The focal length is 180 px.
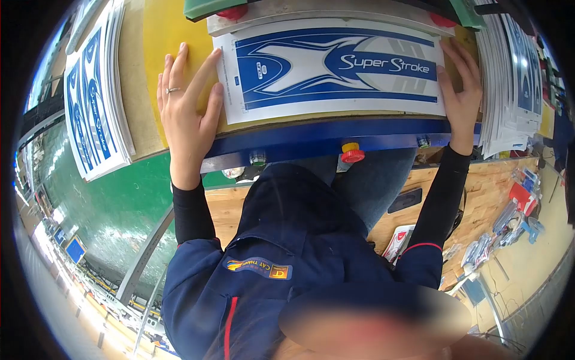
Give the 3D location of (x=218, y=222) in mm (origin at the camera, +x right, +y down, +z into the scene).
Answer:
(-314, 157, 663)

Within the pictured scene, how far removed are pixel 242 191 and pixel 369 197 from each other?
0.393m

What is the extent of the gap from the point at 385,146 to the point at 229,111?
277 millimetres

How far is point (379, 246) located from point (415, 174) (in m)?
0.374

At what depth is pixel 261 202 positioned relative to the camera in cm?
42.4

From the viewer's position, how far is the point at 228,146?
0.927 ft

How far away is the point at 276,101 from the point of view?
0.203 meters

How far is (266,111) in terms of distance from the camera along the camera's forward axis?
8.23 inches

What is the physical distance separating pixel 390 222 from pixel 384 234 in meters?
0.068

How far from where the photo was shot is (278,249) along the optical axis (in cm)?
23.6

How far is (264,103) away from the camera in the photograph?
204mm

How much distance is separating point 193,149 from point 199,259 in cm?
14.4

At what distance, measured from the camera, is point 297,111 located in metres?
0.211

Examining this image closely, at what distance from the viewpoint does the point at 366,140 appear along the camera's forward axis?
0.311m

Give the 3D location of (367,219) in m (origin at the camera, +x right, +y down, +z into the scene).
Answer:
(0.191, 0.102, 0.480)

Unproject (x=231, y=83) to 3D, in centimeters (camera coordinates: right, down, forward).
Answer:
(-8.1, -11.9, 18.8)

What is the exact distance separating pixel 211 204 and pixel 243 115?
1.652ft

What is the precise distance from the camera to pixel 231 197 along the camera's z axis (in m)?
0.599
